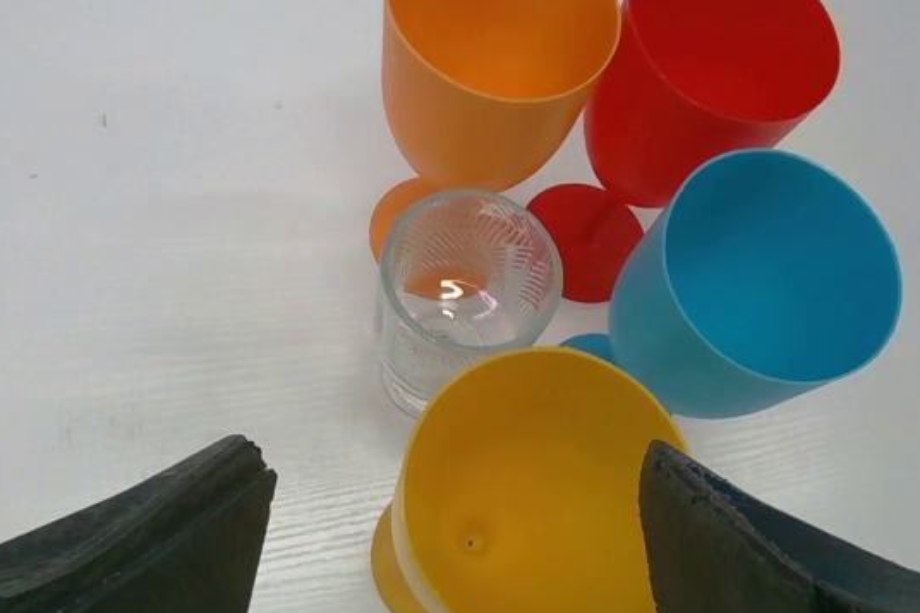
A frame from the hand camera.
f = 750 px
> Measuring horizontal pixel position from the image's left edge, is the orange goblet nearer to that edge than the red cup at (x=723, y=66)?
yes
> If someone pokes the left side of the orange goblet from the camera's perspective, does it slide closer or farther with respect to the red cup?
closer
